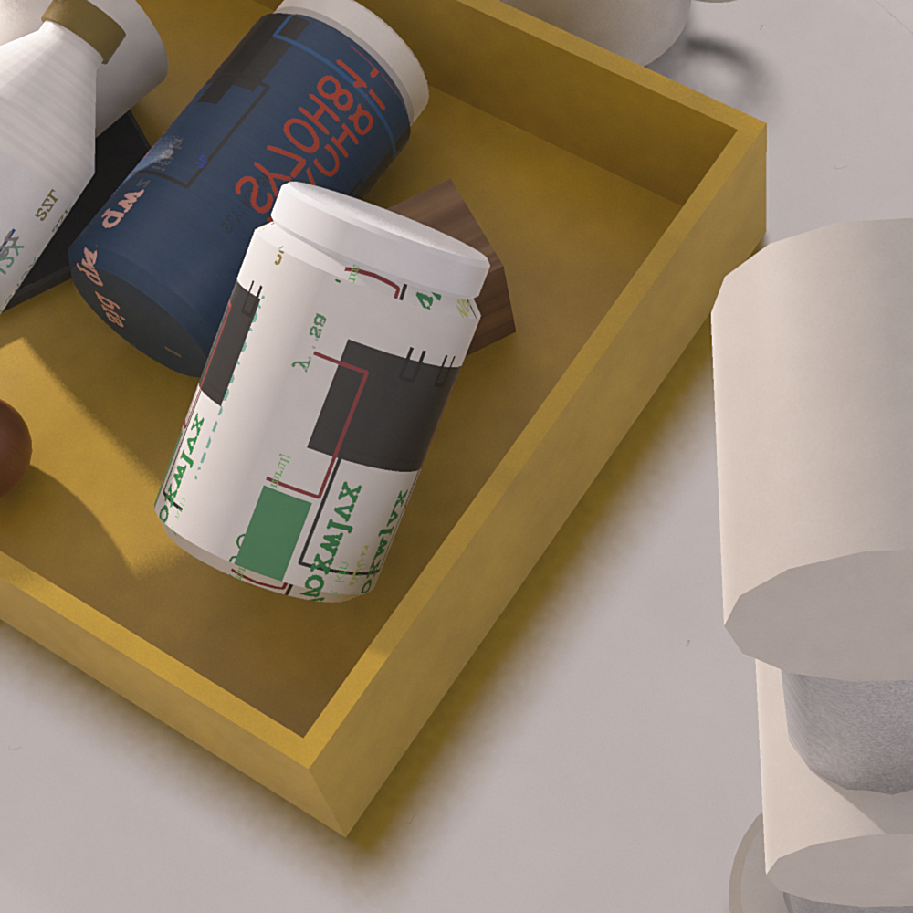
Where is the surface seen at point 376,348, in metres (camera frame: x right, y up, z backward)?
(-0.027, 0.037, -0.754)

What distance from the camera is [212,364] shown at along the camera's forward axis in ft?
2.563

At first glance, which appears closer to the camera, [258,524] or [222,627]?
[258,524]

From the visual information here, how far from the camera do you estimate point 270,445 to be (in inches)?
29.92

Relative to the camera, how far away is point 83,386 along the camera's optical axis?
0.902 metres

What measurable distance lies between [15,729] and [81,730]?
0.026 metres

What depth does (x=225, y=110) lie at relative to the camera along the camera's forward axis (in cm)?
85.9

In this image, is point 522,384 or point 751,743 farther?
point 522,384

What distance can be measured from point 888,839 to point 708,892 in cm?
22.2

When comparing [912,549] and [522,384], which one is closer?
[912,549]

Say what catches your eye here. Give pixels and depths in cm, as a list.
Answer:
- jar (233, 164): 84.8 cm

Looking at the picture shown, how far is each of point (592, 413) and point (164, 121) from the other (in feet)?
0.856

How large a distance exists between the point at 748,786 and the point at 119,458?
11.11 inches

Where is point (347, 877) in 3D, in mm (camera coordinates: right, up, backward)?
(-39, -152, -796)

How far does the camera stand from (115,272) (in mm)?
837

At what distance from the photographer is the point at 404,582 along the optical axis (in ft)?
2.768

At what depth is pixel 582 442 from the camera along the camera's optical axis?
824 millimetres

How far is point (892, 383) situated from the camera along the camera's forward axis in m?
0.425
